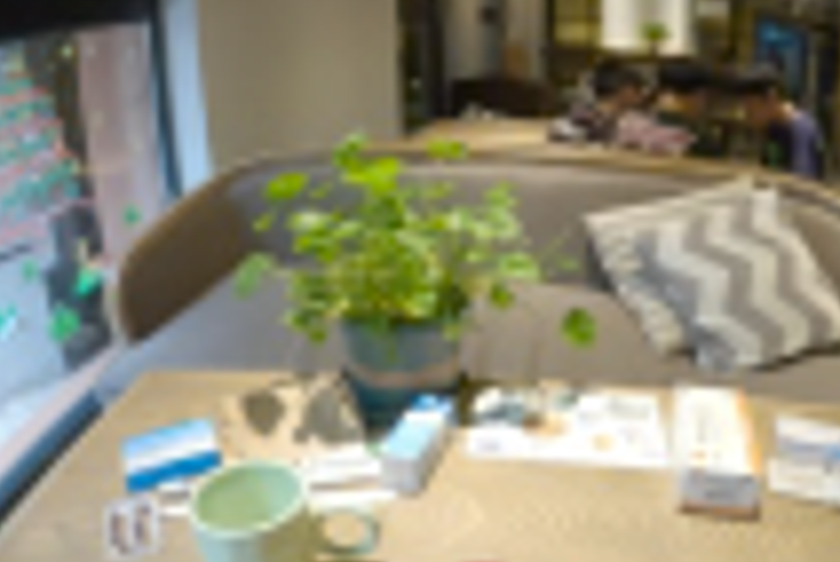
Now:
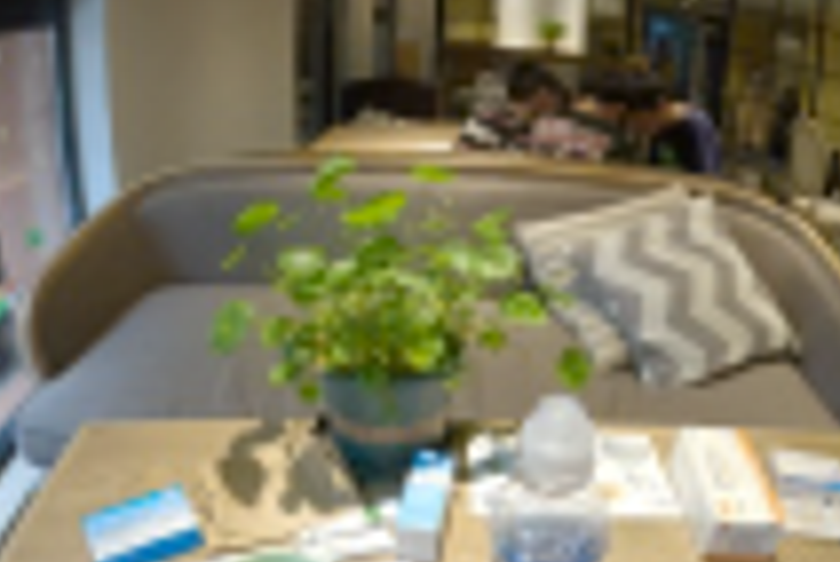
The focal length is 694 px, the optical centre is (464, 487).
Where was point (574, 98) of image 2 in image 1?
[655, 95]
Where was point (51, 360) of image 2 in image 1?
[137, 326]
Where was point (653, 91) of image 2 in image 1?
[740, 88]
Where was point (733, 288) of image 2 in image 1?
[794, 279]
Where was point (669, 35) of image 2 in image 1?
[780, 43]
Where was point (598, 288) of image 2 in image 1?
[659, 274]
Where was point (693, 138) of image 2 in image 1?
[790, 140]
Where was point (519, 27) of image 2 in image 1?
[622, 29]
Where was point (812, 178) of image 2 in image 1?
out of view
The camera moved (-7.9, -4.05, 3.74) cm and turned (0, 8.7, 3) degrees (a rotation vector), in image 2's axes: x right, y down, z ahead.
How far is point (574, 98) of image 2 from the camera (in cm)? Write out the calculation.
Same point in image 1: (655, 95)
Lens distortion: too large to triangulate
Depth ≈ 206.5 cm
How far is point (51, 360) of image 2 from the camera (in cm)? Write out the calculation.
Same point in image 1: (137, 326)
Lens distortion: too large to triangulate
Depth ≈ 124.9 cm
